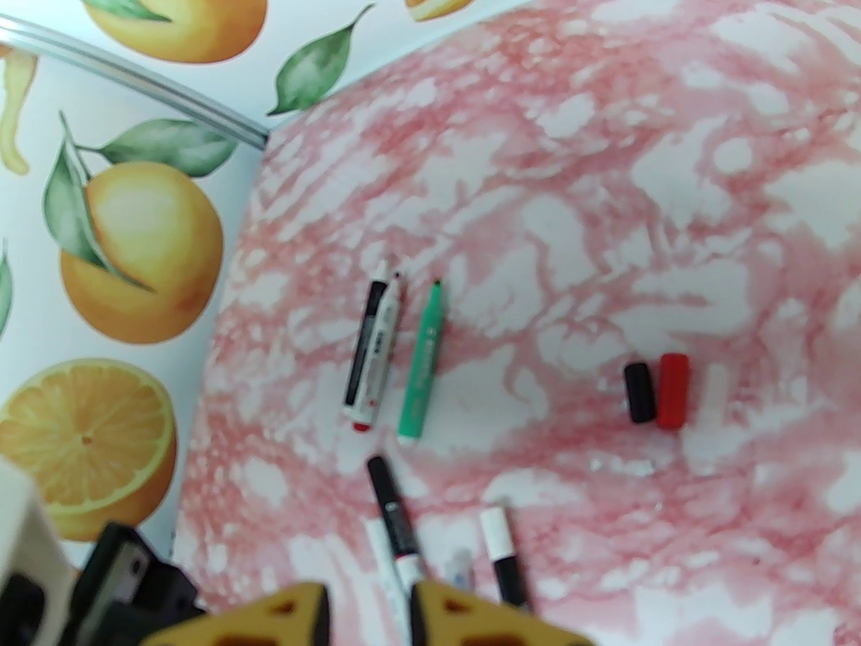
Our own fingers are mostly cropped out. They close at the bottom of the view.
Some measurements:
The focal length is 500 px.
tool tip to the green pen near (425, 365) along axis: 25.3 cm.
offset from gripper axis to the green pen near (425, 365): 3.6 cm right, then 8.0 cm down.
